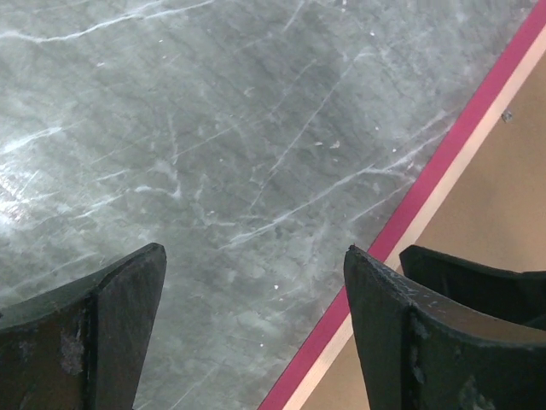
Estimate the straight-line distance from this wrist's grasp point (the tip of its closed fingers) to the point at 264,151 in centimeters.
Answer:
8.8

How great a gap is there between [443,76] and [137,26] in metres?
0.205

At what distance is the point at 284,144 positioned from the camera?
0.739ft

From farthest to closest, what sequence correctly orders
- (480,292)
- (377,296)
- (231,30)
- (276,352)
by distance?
(276,352) → (231,30) → (480,292) → (377,296)

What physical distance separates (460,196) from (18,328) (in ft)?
0.960

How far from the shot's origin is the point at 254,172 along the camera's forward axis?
0.729 feet

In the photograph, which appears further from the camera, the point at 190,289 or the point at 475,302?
the point at 190,289

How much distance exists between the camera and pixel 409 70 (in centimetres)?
24.9

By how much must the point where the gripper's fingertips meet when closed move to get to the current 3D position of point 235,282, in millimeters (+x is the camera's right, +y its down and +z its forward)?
(-16, 31, 87)

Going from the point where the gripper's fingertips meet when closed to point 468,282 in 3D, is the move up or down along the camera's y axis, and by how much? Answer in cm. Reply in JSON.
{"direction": "down", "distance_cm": 2.0}

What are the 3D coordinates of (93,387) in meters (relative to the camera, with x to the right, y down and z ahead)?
(-0.044, 0.044, 0.088)

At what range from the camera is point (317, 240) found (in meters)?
0.254

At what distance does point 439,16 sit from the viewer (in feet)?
0.813

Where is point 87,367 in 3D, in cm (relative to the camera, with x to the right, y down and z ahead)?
(-4.3, 3.8, 8.4)

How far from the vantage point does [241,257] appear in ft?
0.765

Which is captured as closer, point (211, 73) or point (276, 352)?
point (211, 73)

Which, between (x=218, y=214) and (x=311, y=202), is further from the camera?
(x=311, y=202)

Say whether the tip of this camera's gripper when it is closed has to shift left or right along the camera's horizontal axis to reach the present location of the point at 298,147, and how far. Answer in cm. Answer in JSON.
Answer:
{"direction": "right", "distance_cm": 2.4}

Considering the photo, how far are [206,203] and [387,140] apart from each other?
0.133 m

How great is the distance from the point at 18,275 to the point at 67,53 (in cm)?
11.3

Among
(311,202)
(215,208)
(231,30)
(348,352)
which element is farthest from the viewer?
(348,352)

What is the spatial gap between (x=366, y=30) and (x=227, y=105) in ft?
0.332

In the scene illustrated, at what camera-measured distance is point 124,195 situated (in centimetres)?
19.5

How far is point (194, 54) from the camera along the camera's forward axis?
19.1cm

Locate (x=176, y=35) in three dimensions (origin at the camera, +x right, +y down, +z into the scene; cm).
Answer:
(-4.9, -8.6, 18.5)

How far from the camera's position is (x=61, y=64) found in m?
0.169

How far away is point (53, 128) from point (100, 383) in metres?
0.132
